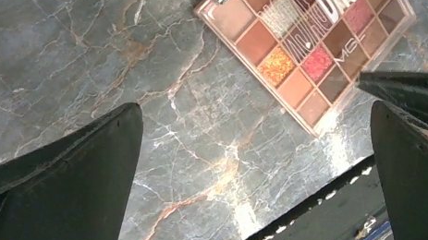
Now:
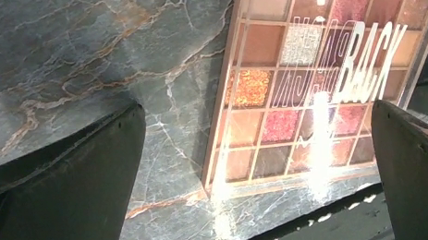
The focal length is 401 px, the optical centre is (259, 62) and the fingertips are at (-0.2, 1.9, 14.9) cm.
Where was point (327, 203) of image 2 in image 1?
[330, 180]
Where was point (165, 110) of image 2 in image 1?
[172, 120]
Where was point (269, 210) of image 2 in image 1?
[280, 195]
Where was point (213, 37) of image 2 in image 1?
[197, 55]
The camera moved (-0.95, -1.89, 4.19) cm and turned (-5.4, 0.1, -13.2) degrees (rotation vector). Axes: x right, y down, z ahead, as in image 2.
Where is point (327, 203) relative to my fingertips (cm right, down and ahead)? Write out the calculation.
Match in image 1: (330, 180)
Lens distortion: small
With the camera's turn undone = (330, 180) rotated by (5.4, -0.1, 13.2) degrees = (304, 153)
Disparity in y = 153 - 203 = -50 px
Pixels from centre = 153 - 62 = 91 px
Depth = (focal length × move down - pixels from centre × move ahead) / disparity = (401 × (-1.89) - 91 × 4.19) / (-50) = (-757.89 - 381.29) / (-50) = -1139.18 / (-50) = 22.8 cm
Right of the camera = (x - centre x) × depth / focal length = (327 - 259) × 22.8 / 401 = 3.9 cm
Down from the camera = (y - centre y) × depth / focal length = (203 - 62) × 22.8 / 401 = 8.0 cm
Offset = (right, down, depth) - fingertips = (3.9, 8.0, 22.8) - (-0.2, 1.9, 14.9) = (4.1, 6.1, 7.9) cm
Would the fingertips close on that exact spot? no
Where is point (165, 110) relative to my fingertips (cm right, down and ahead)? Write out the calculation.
Match in image 1: (172, 120)
Lens distortion: small
With the camera's turn undone = (172, 120) rotated by (5.4, -0.1, 13.2) degrees = (165, 61)
Disparity in y = 61 - 110 = -49 px
Pixels from centre = 61 - 62 = -1 px
Depth = (focal length × move down - pixels from centre × move ahead) / disparity = (401 × (-1.89) - (-1) × 4.19) / (-49) = (-757.89 - (-4.19)) / (-49) = -753.7 / (-49) = 15.4 cm
Right of the camera = (x - centre x) × depth / focal length = (165 - 259) × 15.4 / 401 = -3.6 cm
Down from the camera = (y - centre y) × depth / focal length = (110 - 62) × 15.4 / 401 = 1.8 cm
Offset = (right, down, depth) - fingertips = (-3.6, 1.8, 15.4) - (-0.2, 1.9, 14.9) = (-3.4, -0.1, 0.5) cm
Would the fingertips close on that exact spot? maybe
